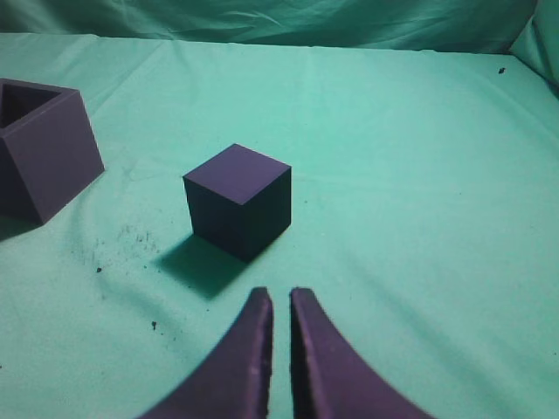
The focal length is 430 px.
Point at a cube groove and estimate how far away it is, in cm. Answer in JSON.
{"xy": [39, 147], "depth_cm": 31.0}
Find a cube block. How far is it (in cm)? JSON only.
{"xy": [237, 200], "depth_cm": 27.0}
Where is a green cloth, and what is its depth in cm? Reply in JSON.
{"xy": [419, 174], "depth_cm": 37.8}
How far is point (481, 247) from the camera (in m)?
0.307
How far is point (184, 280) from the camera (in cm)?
28.4
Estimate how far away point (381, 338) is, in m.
0.247
